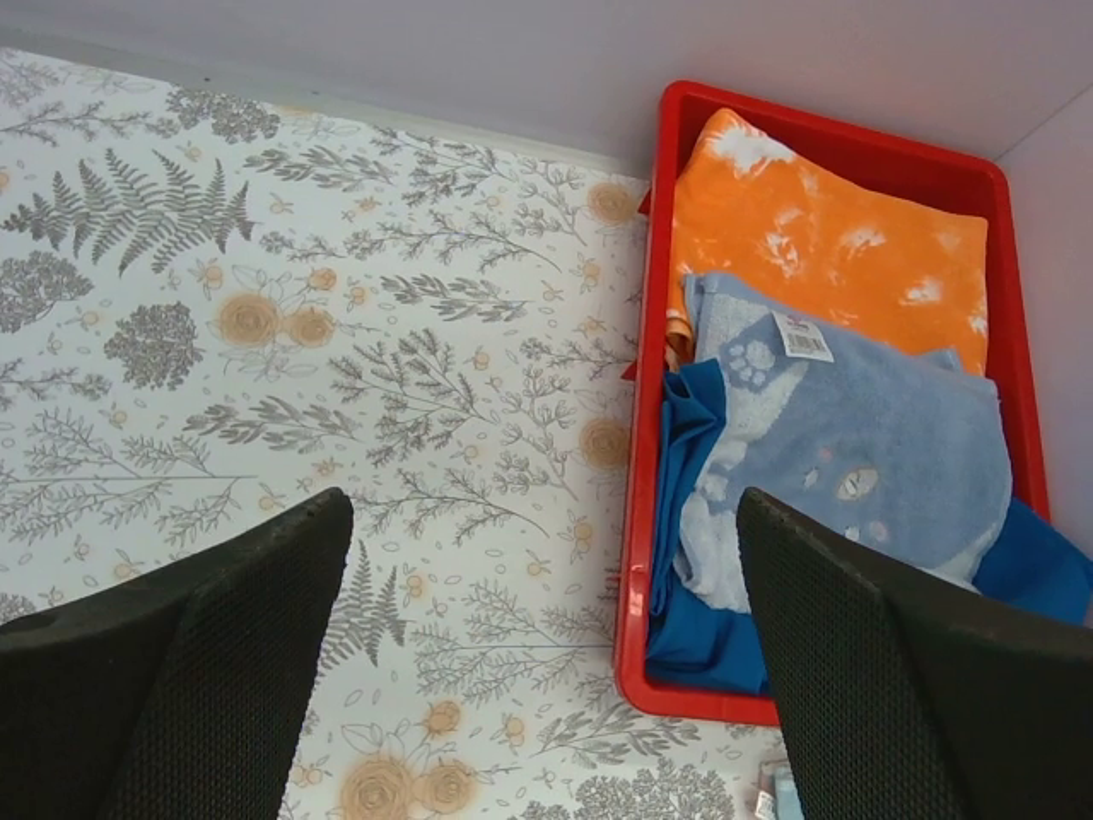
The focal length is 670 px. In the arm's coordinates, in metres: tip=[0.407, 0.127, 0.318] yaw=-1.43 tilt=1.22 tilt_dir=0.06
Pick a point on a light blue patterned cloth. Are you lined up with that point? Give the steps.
Light blue patterned cloth: pixel (854, 427)
Where the gripper would land if it went straight down: (457, 600)
Error right in the picture ≈ 0.249 m
Error up in the picture ≈ 0.107 m
Picture right, in the arm's axes = (cos(yaw), sin(yaw)) = (cos(-1.43), sin(-1.43)) = (0.140, -0.990)
Picture up, in the arm's axes = (-sin(yaw), cos(yaw)) = (0.990, 0.140)
Move = error right × picture right + error up × picture up = 0.249 × (0.140, -0.990) + 0.107 × (0.990, 0.140) = (0.141, -0.232) m
Target = tip + move = (0.407, 0.127) + (0.141, -0.232) = (0.548, -0.105) m
Length of the move = √(0.141² + (-0.232)²) = 0.271 m
Lined up (within 0.02 m)? 0.271 ≥ 0.02, so no
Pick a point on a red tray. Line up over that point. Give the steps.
Red tray: pixel (634, 629)
Where the gripper would land if it went straight down: (457, 600)
Error right in the picture ≈ 0.093 m
Error up in the picture ≈ -0.019 m
Picture right, in the arm's axes = (cos(yaw), sin(yaw)) = (cos(-1.43), sin(-1.43)) = (0.140, -0.990)
Picture up, in the arm's axes = (-sin(yaw), cos(yaw)) = (0.990, 0.140)
Move = error right × picture right + error up × picture up = 0.093 × (0.140, -0.990) + (-0.019) × (0.990, 0.140) = (-0.006, -0.095) m
Target = tip + move = (0.407, 0.127) + (-0.006, -0.095) = (0.401, 0.032) m
Length of the move = √((-0.006)² + (-0.095)²) = 0.095 m
Lined up to begin with (within 0.02 m)? 0.095 ≥ 0.02, so no
